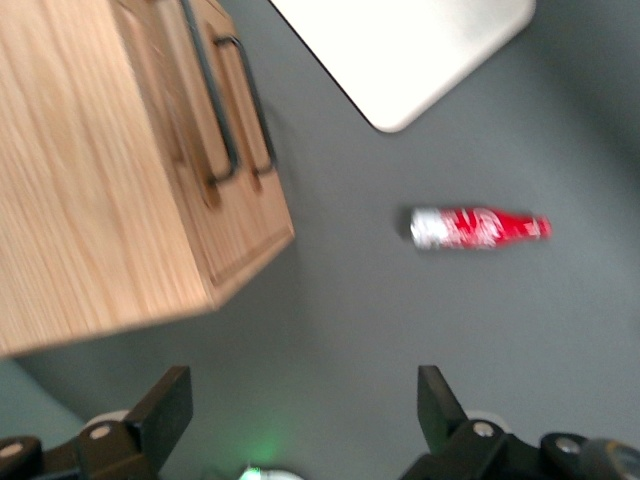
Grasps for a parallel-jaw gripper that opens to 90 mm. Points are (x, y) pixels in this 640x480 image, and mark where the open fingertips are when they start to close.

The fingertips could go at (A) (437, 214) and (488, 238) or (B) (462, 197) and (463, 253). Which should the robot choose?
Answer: B

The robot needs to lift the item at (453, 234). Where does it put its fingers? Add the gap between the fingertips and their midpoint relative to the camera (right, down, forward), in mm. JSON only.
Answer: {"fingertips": [[473, 197], [476, 253]], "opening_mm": 85, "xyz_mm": [222, -22, 569]}

